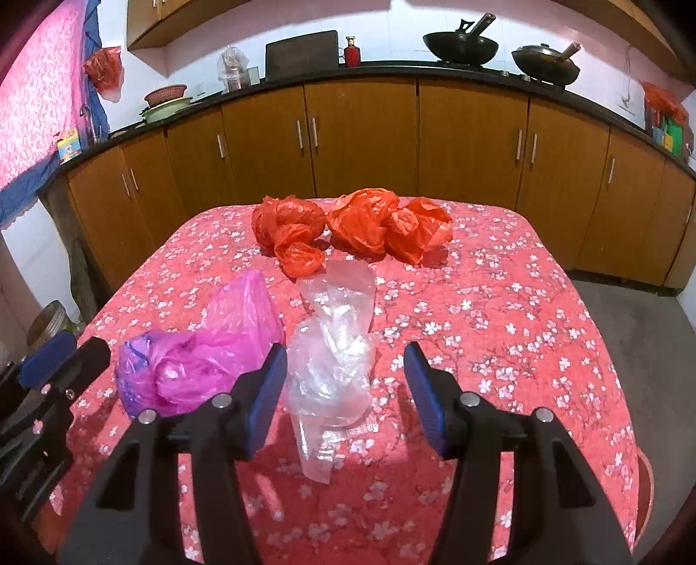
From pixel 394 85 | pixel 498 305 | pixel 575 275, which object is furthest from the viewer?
pixel 575 275

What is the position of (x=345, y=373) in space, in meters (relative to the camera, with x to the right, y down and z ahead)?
(-0.001, 0.044, 0.128)

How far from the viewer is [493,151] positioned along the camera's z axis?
705 millimetres

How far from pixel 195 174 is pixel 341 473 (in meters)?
1.312

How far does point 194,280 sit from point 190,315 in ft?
0.192

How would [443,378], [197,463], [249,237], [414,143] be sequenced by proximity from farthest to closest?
[414,143] > [249,237] > [443,378] > [197,463]

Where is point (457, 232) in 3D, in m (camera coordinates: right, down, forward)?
(0.131, -0.061, 0.292)

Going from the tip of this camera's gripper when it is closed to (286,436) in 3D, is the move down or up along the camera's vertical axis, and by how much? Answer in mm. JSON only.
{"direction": "down", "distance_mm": 51}

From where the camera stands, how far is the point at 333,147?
2.769 feet

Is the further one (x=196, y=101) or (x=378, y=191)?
(x=196, y=101)

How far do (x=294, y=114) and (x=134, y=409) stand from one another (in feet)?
3.158

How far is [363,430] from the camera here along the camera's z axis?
0.135 m

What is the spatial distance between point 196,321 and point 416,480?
0.211 meters

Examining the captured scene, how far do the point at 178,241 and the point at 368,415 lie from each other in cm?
36.4

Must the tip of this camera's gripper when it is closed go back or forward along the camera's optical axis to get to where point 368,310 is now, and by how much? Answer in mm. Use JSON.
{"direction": "forward", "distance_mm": 50}

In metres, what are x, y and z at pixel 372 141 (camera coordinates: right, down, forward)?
(0.086, -0.475, 0.802)

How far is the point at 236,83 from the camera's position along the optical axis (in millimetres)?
1033

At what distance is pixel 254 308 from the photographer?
6.23 inches

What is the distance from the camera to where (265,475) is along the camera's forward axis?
11.4 centimetres

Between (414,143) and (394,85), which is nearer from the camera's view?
(394,85)

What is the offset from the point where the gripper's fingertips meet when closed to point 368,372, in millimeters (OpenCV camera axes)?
(10, 10, 5)

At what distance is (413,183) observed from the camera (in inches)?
33.99

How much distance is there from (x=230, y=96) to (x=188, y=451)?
112.4 cm

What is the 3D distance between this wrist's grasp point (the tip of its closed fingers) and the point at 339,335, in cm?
2.2

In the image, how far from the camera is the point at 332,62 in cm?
100.9

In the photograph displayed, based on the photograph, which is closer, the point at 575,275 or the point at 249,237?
the point at 249,237

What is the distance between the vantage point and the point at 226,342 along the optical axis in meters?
0.144
